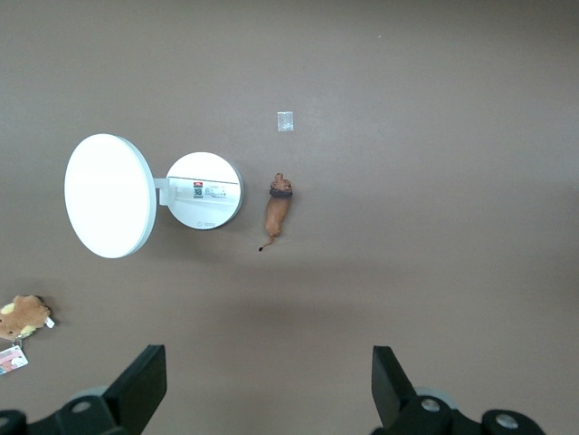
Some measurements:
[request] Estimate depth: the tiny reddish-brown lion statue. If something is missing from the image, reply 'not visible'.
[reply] 507 mm.
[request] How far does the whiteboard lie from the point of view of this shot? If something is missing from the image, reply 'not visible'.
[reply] not visible
